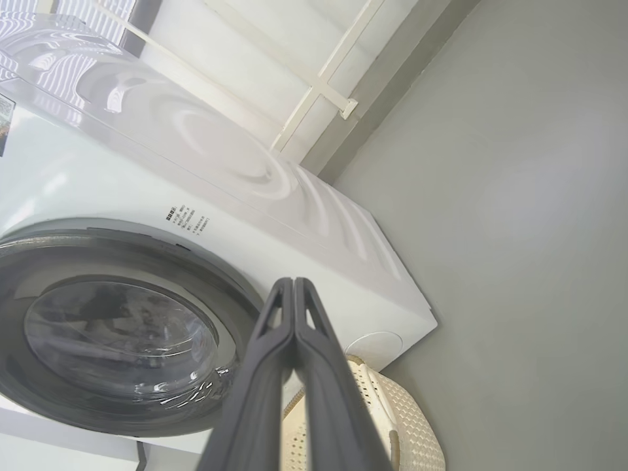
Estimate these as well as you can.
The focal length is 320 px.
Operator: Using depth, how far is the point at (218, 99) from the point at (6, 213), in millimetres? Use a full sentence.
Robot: The point at (218, 99) and the point at (6, 213) sit about 978 millimetres from each other.
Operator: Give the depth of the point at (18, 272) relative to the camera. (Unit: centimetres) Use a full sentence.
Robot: Measured from the camera, the point at (18, 272) is 33.9 centimetres away.
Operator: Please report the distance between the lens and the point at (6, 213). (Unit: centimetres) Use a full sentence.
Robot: The camera is separated from the point at (6, 213) by 33.8 centimetres.
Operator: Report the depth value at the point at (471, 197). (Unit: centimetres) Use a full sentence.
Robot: The point at (471, 197) appears at a camera distance of 70.0 centimetres.
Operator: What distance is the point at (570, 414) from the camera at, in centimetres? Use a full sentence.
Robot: The z-distance from the camera to the point at (570, 414) is 38.9 centimetres.
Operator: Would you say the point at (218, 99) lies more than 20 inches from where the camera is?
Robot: Yes.
